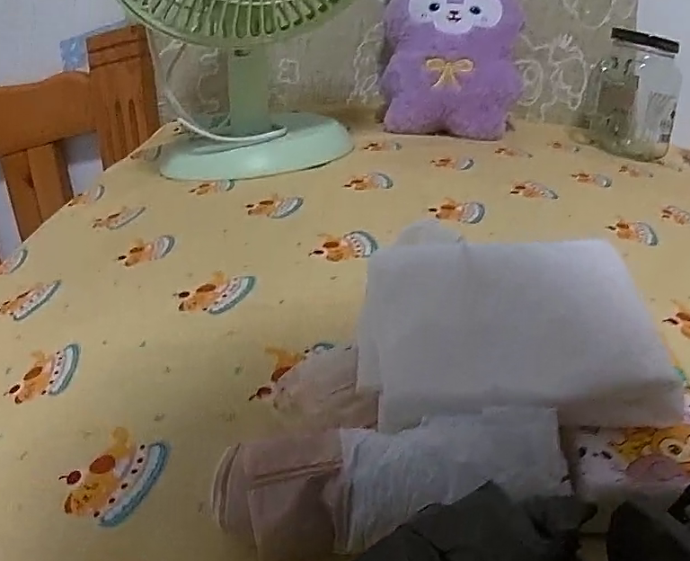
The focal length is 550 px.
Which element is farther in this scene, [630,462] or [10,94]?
[10,94]

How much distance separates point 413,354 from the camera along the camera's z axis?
0.144m

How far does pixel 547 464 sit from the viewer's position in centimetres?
12.3

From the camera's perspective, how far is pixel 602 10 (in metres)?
0.549

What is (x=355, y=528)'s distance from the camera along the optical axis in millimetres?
123

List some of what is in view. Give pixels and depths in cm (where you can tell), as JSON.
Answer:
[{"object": "purple plush toy", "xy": [452, 49], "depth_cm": 49.8}, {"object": "white cloth", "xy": [456, 472], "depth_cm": 12.3}, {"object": "glass jar", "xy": [636, 94]}]

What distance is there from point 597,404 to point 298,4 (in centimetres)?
34.8

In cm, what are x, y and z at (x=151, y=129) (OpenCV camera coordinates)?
(-23.4, -19.5, 63.4)

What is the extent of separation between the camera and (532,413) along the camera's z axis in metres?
0.129

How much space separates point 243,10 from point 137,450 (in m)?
0.299

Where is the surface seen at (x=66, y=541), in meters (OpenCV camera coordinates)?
(-0.085, 0.070, 0.136)

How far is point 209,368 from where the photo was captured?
20.7cm

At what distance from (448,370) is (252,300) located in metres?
0.132

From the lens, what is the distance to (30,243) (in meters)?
0.354

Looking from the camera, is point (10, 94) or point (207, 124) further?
point (10, 94)

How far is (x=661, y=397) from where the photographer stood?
0.130 m

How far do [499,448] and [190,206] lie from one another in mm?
303
